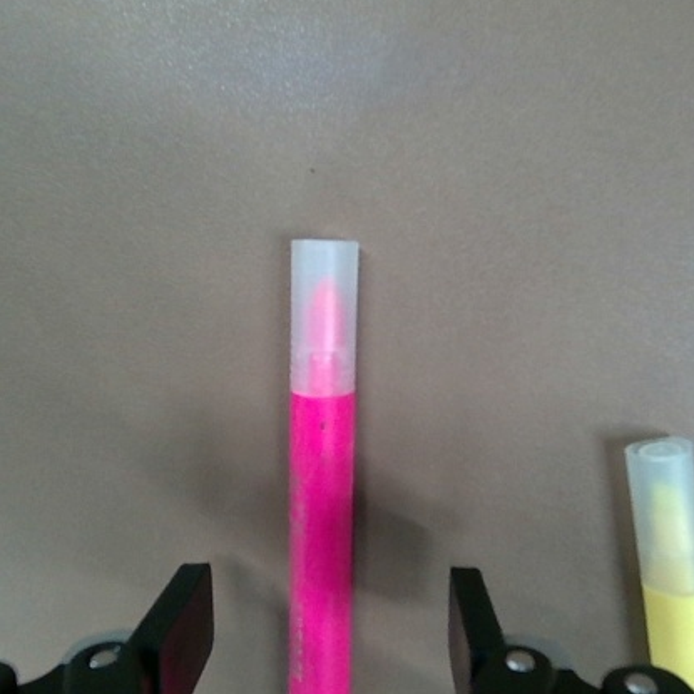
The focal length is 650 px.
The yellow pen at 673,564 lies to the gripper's right.
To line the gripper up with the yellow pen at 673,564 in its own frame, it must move 14 mm up.
